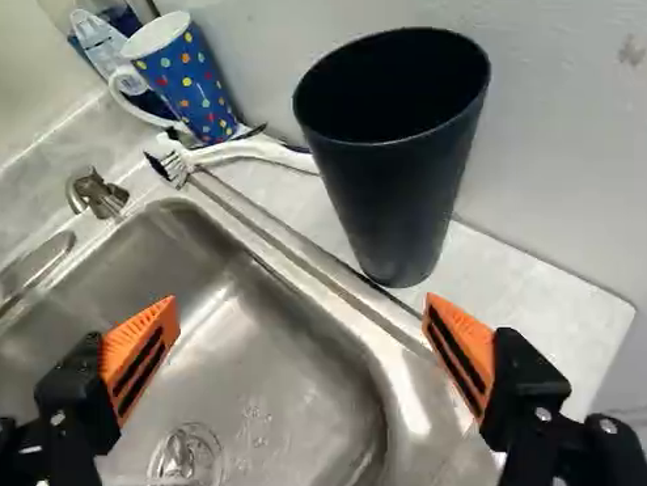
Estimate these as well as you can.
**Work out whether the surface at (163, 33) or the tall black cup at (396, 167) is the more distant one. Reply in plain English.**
The farther one is the surface at (163, 33).

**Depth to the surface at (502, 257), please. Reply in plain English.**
The camera is 0.263 metres from the surface at (502, 257).

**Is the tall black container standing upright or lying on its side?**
Standing upright

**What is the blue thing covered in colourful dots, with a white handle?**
It is a mug.

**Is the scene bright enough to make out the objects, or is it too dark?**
Bright enough

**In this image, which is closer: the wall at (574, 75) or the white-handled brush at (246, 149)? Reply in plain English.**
The wall is closer.

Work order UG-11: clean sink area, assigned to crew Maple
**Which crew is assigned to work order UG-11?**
Work order UG-11 is assigned to crew Maple.

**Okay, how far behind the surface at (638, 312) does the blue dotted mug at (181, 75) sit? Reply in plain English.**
Estimated 0.099 metres.

